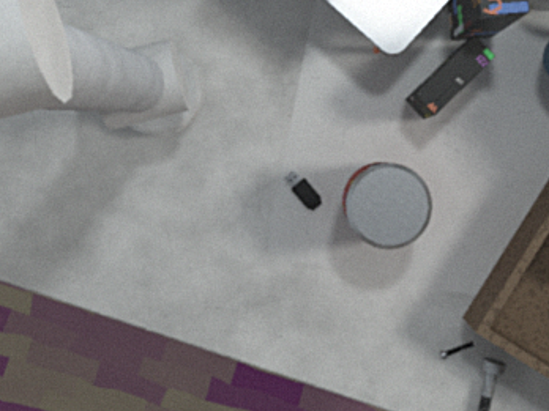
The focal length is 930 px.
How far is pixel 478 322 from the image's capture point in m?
0.84

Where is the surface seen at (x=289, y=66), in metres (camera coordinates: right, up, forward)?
(0.015, 0.135, 0.899)

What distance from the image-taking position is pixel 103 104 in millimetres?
589

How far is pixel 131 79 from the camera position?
2.049 ft

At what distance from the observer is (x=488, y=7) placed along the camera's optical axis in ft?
2.38

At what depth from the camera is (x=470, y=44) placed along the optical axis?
804 millimetres

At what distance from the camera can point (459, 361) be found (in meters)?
0.91

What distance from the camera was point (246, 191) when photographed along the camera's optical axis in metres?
0.91

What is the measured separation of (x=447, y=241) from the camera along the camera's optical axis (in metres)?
0.90

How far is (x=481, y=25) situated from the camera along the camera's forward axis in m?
0.79
